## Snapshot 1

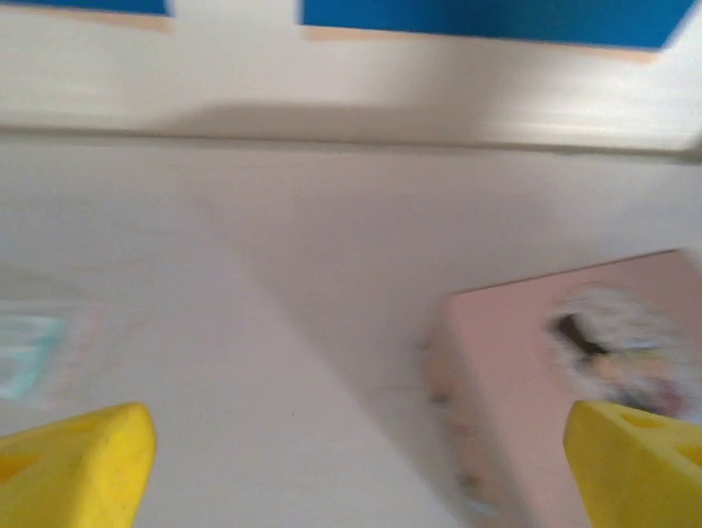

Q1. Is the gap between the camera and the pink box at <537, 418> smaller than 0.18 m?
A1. nope

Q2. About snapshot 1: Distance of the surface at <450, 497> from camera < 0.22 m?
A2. nope

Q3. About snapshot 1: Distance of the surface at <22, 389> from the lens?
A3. 0.325 m

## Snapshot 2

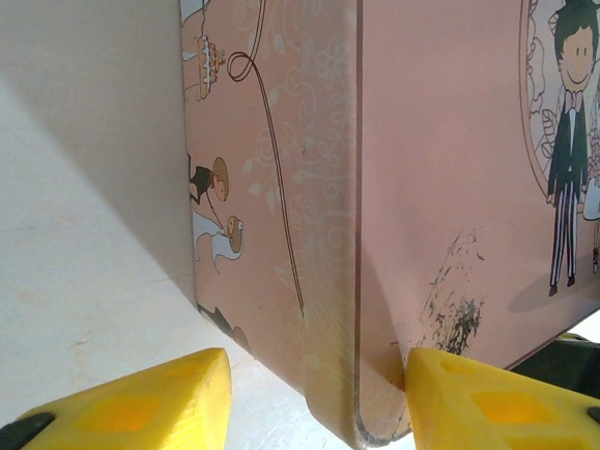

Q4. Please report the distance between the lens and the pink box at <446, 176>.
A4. 0.091 m

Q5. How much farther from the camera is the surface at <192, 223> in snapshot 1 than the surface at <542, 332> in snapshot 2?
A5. 0.297 m

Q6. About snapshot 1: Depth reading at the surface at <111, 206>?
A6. 0.433 m

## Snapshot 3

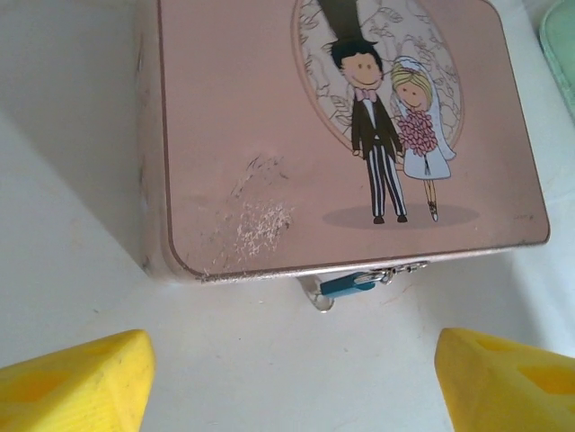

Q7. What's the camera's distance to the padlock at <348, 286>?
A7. 0.212 m

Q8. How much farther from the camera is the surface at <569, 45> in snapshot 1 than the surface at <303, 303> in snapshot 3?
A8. 0.243 m

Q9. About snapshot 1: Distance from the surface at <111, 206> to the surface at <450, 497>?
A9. 0.408 m

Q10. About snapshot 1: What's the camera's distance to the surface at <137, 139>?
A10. 0.492 m

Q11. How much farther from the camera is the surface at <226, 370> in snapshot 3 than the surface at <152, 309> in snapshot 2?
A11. 0.060 m

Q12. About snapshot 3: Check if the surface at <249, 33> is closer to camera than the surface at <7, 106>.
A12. yep

